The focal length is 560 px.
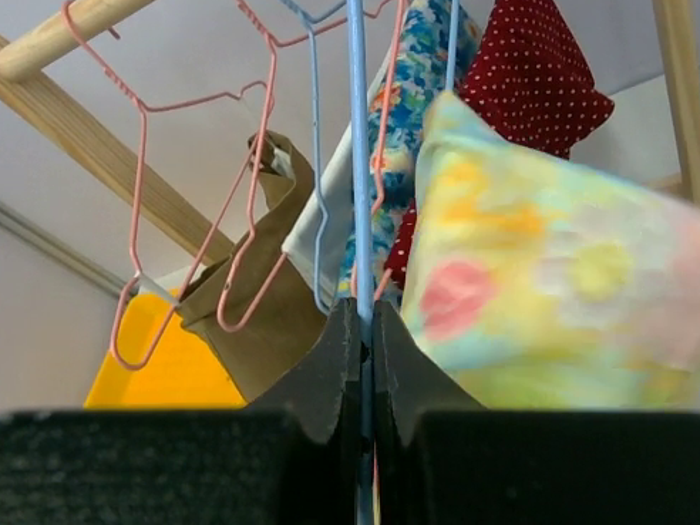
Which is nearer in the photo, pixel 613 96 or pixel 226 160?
pixel 613 96

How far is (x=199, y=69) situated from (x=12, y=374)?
622 mm

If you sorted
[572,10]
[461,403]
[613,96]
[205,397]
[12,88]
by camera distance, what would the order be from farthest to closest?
1. [205,397]
2. [613,96]
3. [572,10]
4. [12,88]
5. [461,403]

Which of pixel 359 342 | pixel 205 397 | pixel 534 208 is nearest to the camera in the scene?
pixel 359 342

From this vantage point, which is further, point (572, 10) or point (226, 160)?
point (226, 160)

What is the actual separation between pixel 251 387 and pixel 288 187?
0.22m

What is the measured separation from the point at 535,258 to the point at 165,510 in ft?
0.63

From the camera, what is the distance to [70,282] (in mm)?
1148

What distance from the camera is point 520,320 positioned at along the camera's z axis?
0.20 metres

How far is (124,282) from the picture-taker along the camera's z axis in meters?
1.24

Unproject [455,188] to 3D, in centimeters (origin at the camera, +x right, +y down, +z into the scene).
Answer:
(4.4, -3.1, 23.1)

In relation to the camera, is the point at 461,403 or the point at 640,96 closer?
the point at 461,403

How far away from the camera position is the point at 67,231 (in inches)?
43.34

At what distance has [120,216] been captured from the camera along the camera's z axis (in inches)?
42.13

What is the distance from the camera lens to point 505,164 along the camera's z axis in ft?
0.74

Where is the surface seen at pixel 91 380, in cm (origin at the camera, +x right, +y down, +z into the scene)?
(-50.6, 23.1, 112.1)

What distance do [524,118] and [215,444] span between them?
1.665ft

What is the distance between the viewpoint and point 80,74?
819 millimetres

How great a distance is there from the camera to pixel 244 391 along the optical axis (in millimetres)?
501

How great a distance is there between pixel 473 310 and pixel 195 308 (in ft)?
1.00

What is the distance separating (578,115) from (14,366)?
98.5 centimetres

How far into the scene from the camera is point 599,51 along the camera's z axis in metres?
0.79

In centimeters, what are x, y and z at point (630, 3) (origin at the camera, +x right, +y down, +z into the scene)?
(38.7, -35.7, 73.0)
